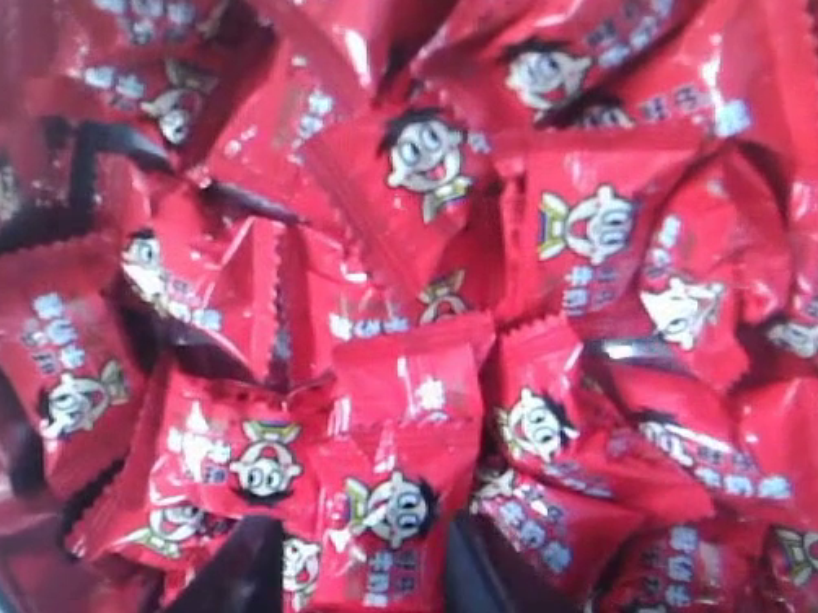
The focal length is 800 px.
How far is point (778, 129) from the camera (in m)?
0.114
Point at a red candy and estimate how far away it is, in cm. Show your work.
Pixel: (43, 318)
Endpoints: (22, 251), (123, 450)
Size in pixels = √((123 − 22)² + (450 − 251)²) = 223 px
True size ≈ 4.1 cm
Distance from the camera = focal length × true size ÷ size in pixels = 800 × 4.1 ÷ 223 = 14.7 cm
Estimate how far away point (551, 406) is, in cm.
13.2
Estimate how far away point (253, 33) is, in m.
0.125
